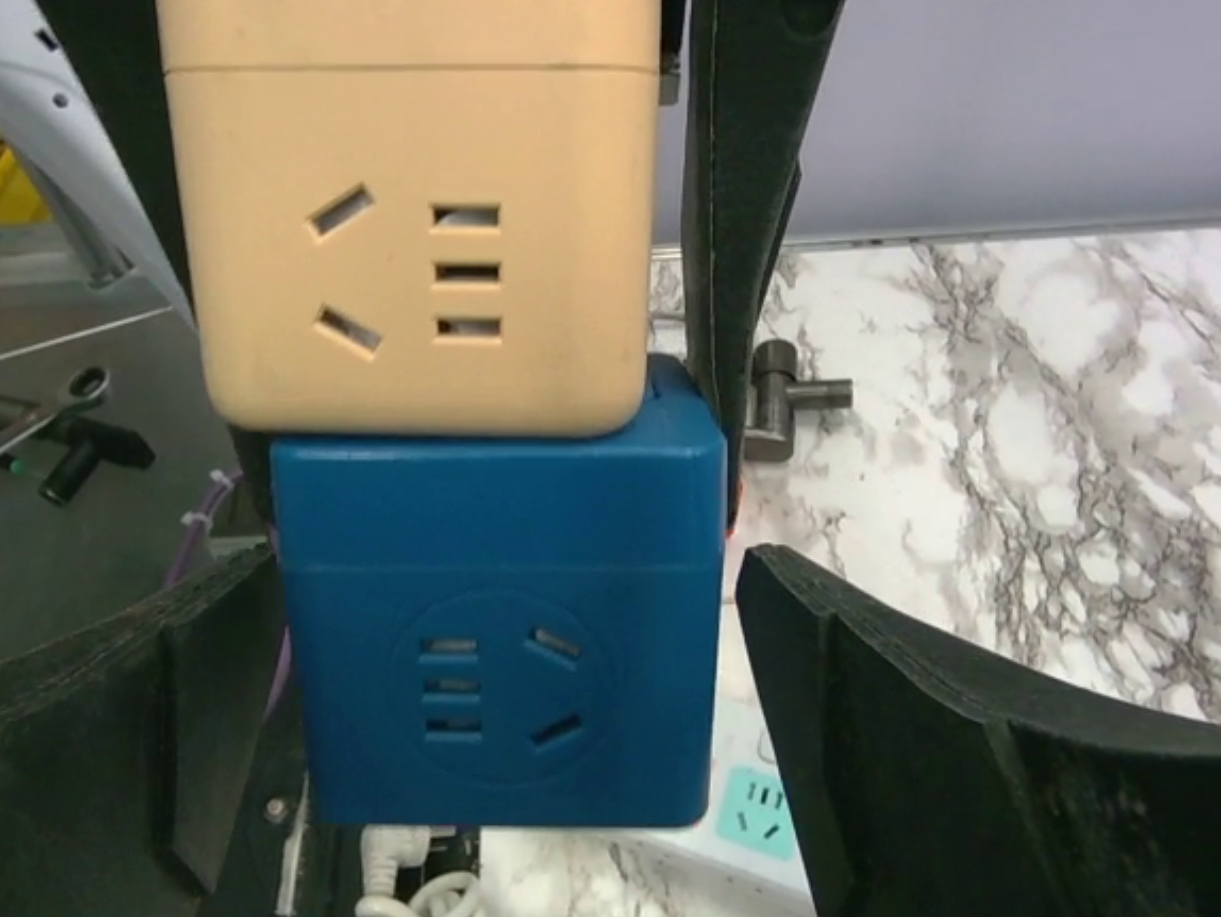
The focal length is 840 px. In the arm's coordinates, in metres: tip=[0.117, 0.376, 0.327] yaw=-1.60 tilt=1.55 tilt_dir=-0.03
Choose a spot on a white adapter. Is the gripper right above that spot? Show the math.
White adapter: at (741, 841)
Where the gripper would land: (512, 563)
Gap right in the picture ≈ 0.082 m
Gap up in the picture ≈ 0.017 m, ignoring height (the point only appears below the landing spot because of the viewpoint)
Picture right, in the arm's axes = (cos(yaw), sin(yaw)) = (cos(-1.60), sin(-1.60)) = (-0.029, -1.000)
Picture up, in the arm's axes = (-sin(yaw), cos(yaw)) = (1.000, -0.029)
Move = gap right × picture right + gap up × picture up = 0.082 × (-0.029, -1.000) + 0.017 × (1.000, -0.029) = (0.015, -0.082) m
Goal = tip + move = (0.117, 0.376) + (0.015, -0.082) = (0.132, 0.294) m
Length of the move = √(0.015² + (-0.082)²) = 0.083 m
Lined up (within 0.02 m)? 0.083 ≥ 0.02, so no
